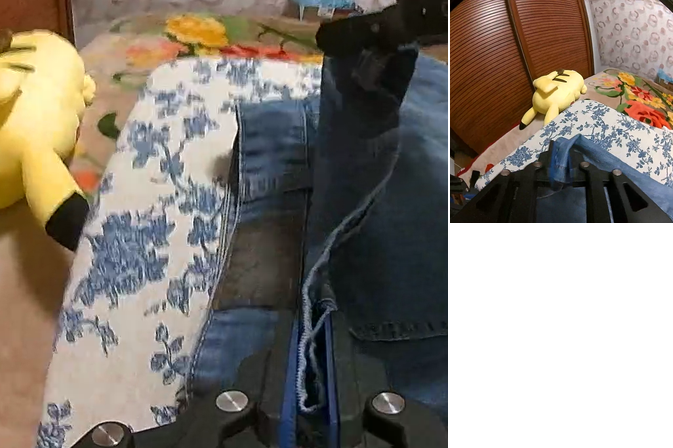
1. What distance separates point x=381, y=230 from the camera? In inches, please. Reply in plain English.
Close to 7.0 inches.
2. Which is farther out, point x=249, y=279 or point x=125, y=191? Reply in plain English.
Point x=125, y=191, I'd say.
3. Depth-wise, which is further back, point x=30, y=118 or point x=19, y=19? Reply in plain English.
Point x=19, y=19 is further away.
